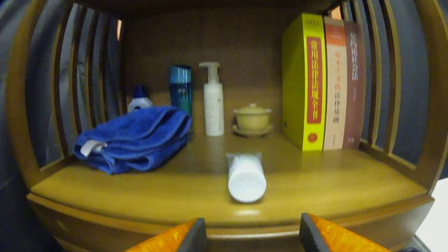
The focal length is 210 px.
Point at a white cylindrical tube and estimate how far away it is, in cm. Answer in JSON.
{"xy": [246, 177], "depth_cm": 19.1}
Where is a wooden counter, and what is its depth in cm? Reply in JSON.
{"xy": [333, 188], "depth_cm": 21.7}
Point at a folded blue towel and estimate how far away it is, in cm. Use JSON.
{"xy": [135, 139], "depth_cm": 26.5}
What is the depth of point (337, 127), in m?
0.341
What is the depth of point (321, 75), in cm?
31.3
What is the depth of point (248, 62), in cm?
45.5
